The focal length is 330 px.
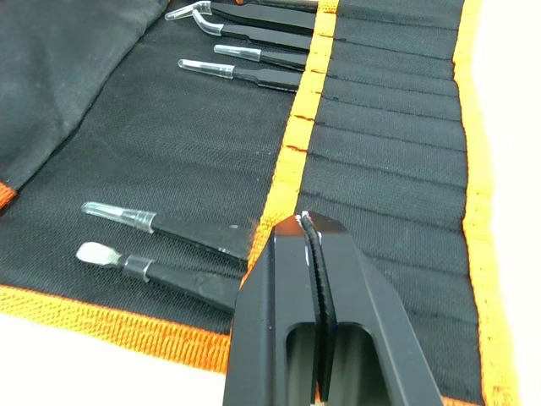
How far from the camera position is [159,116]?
0.389 feet

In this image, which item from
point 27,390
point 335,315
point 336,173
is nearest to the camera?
point 335,315

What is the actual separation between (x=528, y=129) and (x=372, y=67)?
60mm

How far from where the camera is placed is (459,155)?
0.112 meters

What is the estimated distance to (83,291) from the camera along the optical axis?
0.089 meters

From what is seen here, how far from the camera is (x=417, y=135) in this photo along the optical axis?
0.377 feet

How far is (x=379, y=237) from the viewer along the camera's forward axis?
0.319ft

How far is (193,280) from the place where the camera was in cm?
8.9

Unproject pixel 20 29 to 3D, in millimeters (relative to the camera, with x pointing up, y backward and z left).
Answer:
(67, -131, 98)

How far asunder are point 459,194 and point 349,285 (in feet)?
0.201

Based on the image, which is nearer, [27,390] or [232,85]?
[27,390]

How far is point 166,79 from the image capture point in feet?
0.422

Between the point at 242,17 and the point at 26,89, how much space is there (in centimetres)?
8.8

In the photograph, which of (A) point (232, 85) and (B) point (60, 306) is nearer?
(B) point (60, 306)

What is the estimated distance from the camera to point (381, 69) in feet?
0.436

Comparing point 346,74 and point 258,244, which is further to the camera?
point 346,74

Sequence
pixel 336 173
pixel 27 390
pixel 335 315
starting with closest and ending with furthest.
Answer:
pixel 335 315 < pixel 27 390 < pixel 336 173

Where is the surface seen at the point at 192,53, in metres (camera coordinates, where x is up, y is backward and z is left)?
(0.060, -0.138, 0.033)

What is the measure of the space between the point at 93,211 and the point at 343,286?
76 millimetres

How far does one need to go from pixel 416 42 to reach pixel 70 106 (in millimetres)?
137

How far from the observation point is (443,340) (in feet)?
0.269

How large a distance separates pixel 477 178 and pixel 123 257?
11.0cm

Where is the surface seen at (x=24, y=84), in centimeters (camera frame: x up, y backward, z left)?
(4.2, -11.9, 8.8)
